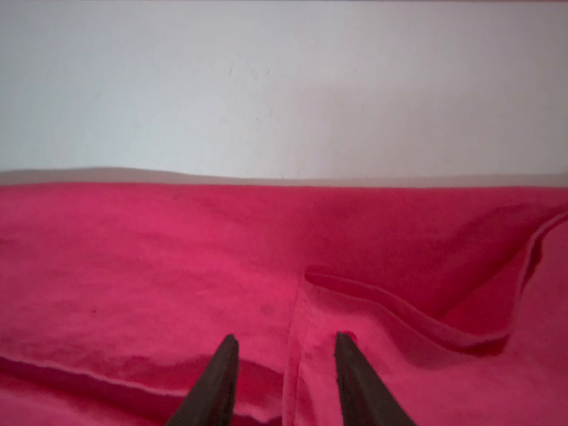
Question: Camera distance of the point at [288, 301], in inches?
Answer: ~5.7 inches.

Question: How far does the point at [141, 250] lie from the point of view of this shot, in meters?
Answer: ~0.163 meters.

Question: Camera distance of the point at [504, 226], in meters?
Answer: ~0.128 meters.

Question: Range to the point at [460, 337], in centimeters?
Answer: ~12.5 centimeters.

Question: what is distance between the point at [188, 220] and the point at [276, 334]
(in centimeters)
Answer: ~8.8 centimeters.

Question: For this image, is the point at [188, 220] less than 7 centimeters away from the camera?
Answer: No.

